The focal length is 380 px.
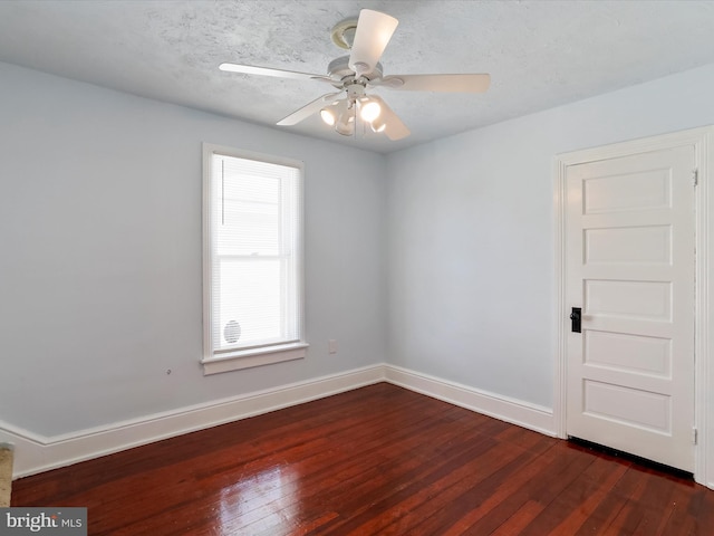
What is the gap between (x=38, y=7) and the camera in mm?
1811

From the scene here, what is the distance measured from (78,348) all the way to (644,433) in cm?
387

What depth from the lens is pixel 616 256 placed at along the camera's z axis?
8.82 feet

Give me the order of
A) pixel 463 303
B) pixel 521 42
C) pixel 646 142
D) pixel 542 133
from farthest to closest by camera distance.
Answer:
pixel 463 303, pixel 542 133, pixel 646 142, pixel 521 42

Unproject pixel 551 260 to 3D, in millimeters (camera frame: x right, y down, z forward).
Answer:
(1542, -57, 3020)

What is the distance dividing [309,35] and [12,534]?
2840 millimetres

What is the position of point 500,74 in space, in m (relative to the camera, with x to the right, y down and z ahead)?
(0.93, -1.25, 2.47)

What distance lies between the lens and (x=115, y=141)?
2.73 metres

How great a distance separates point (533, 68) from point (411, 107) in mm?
933

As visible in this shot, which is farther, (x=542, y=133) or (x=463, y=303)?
(x=463, y=303)

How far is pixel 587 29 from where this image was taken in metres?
1.98

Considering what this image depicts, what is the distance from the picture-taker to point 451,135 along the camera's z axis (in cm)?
369

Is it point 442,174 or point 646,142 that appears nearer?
point 646,142

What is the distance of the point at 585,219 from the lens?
2.82 m

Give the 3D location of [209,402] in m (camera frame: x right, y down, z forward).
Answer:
(-1.23, 1.12, 3.17)

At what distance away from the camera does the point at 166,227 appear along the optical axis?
2.96 m

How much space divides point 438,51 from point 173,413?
10.3ft

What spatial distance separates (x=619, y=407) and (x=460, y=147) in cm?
248

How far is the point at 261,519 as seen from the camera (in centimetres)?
200

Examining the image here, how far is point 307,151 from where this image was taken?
12.3 feet

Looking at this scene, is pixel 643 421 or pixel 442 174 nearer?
pixel 643 421

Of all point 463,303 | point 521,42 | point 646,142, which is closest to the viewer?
point 521,42

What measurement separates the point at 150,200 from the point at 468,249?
2.73 m
